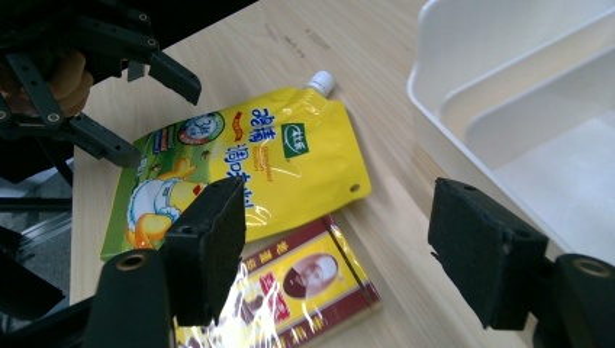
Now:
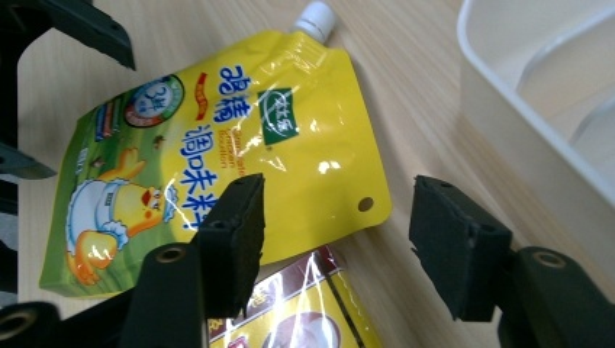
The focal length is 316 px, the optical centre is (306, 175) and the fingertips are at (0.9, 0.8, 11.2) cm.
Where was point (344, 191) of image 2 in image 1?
[340, 184]
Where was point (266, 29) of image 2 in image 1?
[284, 86]
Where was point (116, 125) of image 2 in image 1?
[171, 143]
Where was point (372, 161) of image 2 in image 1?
[359, 166]
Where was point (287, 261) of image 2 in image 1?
[303, 225]
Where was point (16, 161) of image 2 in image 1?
[127, 149]
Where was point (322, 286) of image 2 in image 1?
[326, 237]
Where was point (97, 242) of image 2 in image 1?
[155, 222]
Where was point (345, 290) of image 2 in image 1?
[341, 239]
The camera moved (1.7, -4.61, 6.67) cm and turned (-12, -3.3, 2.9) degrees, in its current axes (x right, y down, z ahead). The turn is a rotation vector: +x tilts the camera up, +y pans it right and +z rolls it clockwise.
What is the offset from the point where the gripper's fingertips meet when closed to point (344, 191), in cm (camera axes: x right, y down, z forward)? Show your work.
Same point in image 1: (340, 184)
Lens distortion: small
Corrected for the turn = (340, 184) rotated by (12, 3.3, -2.9) degrees = (358, 115)
Shift in y = 115 - 191 = -76 px
Pixels from centre = 115 - 175 = -60 px
Depth = (focal length * move down - pixels from centre * move ahead) / shift = (316 * (-4.61) - (-60) * 6.67) / (-76) = (-1456.76 - (-400.2)) / (-76) = -1056.56 / (-76) = 13.9 cm
Right of the camera = (x - centre x) * depth / focal length = (344 - 306) * 13.9 / 316 = 1.7 cm
Down from the camera = (y - centre y) * depth / focal length = (191 - 175) * 13.9 / 316 = 0.7 cm
Offset = (right, down, depth) - fingertips = (1.7, 0.7, 13.9) - (0.9, 0.8, 11.2) = (0.8, -0.1, 2.7) cm
Is that point where the fingertips would close? no
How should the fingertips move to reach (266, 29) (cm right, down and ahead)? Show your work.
Same point in image 1: (284, 86)
Lens distortion: small
Corrected for the turn = (284, 86) rotated by (12, 3.3, -2.9) degrees = (295, 10)
Shift in x = 295 - 266 = 29 px
Pixels from centre = 295 - 306 = -11 px
Depth = (focal length * move right - pixels from centre * move ahead) / shift = (316 * 1.7 - (-11) * 6.67) / 29 = (537.2 - (-73.37)) / 29 = 610.57 / 29 = 21.1 cm
Right of the camera = (x - centre x) * depth / focal length = (266 - 306) * 21.1 / 316 = -2.7 cm
Down from the camera = (y - centre y) * depth / focal length = (29 - 175) * 21.1 / 316 = -9.7 cm
Offset = (right, down, depth) - fingertips = (-2.7, -9.7, 21.1) - (0.9, 0.8, 11.2) = (-3.6, -10.5, 9.9) cm
Is that point where the fingertips would close? no
